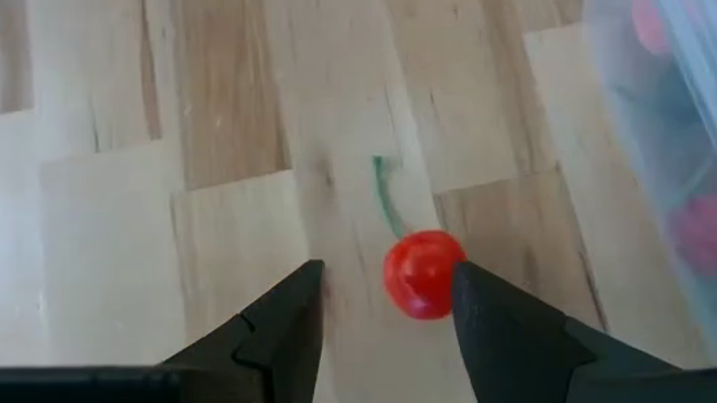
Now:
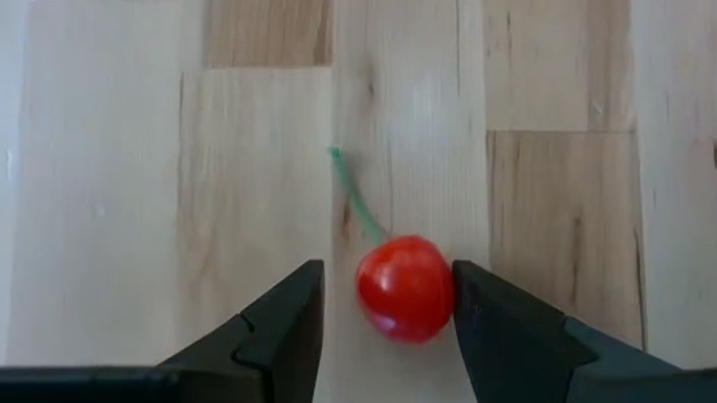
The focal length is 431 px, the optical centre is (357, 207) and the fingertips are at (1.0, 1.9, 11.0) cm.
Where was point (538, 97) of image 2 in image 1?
[470, 157]
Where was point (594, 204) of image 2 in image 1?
[539, 237]
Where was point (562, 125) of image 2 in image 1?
[496, 176]
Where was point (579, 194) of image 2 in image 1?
[523, 229]
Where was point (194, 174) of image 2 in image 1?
[194, 280]
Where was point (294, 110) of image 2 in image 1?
[268, 210]
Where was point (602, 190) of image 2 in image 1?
[543, 224]
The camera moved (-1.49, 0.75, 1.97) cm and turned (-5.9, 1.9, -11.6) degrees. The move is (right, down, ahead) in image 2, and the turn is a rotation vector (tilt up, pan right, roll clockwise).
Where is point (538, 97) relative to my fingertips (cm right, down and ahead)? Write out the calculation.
Same point in image 1: (470, 157)
Lens distortion: small
Without the rotation = (470, 157) rotated by (5.9, -1.9, 11.6) degrees = (469, 135)
Disparity in x = 469 - 538 = -69 px
Pixels from centre = 469 - 357 = 112 px
Depth = (focal length * move right - pixels from centre * move ahead) / disparity = (431 * (-1.49) - 112 * 1.97) / (-69) = (-642.19 - 220.64) / (-69) = -862.83 / (-69) = 12.5 cm
Right of the camera = (x - centre x) * depth / focal length = (538 - 357) * 12.5 / 431 = 5.2 cm
Down from the camera = (y - centre y) * depth / focal length = (97 - 207) * 12.5 / 431 = -3.2 cm
Offset = (right, down, depth) - fingertips = (5.2, -3.2, 12.5) - (1.0, 1.9, 11.0) = (4.2, -5.1, 1.5) cm
Between the fingers? no
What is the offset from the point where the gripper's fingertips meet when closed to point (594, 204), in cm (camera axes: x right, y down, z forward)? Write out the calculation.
Same point in image 1: (539, 237)
Lens distortion: small
Without the rotation = (539, 237) rotated by (5.9, -1.9, 11.6) degrees = (516, 227)
Disparity in x = 516 - 594 = -78 px
Pixels from centre = 516 - 357 = 159 px
Depth = (focal length * move right - pixels from centre * move ahead) / disparity = (431 * (-1.49) - 159 * 1.97) / (-78) = (-642.19 - 313.23) / (-78) = -955.42 / (-78) = 12.2 cm
Right of the camera = (x - centre x) * depth / focal length = (594 - 357) * 12.2 / 431 = 6.7 cm
Down from the camera = (y - centre y) * depth / focal length = (204 - 207) * 12.2 / 431 = -0.1 cm
Offset = (right, down, depth) - fingertips = (6.7, -0.1, 12.2) - (1.0, 1.9, 11.0) = (5.7, -2.0, 1.2) cm
Between the fingers? no
